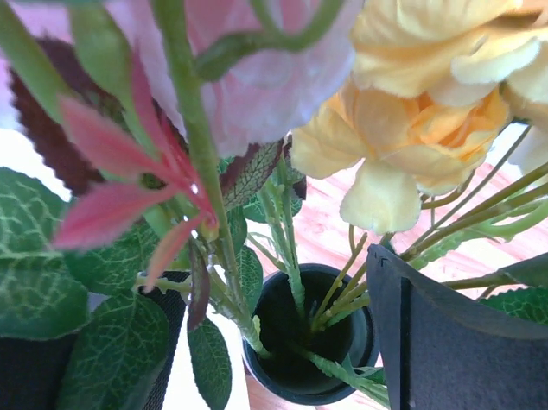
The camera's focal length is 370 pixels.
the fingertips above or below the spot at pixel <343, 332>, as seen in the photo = above
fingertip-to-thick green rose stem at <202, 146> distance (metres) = 0.094
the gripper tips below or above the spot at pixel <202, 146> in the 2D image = below
